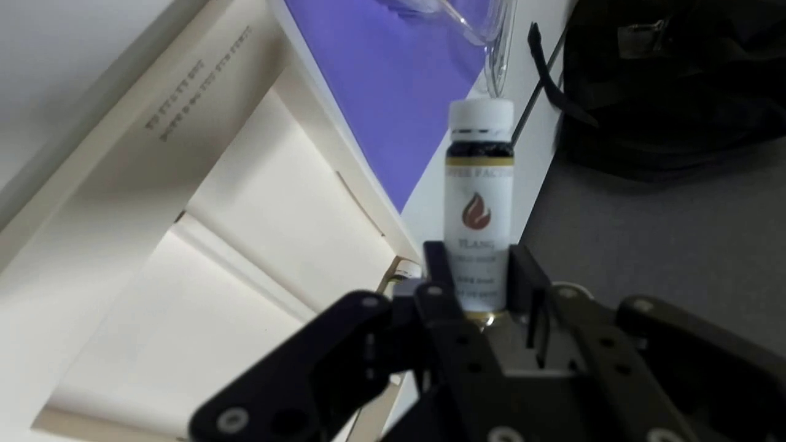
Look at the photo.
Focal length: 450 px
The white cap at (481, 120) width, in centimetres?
approx. 1.4 centimetres
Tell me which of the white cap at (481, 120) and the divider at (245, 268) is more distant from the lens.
the divider
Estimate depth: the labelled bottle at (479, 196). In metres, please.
approx. 0.154 metres
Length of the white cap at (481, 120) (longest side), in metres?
approx. 0.022 metres
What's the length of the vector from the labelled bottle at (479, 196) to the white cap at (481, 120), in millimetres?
approx. 25 millimetres
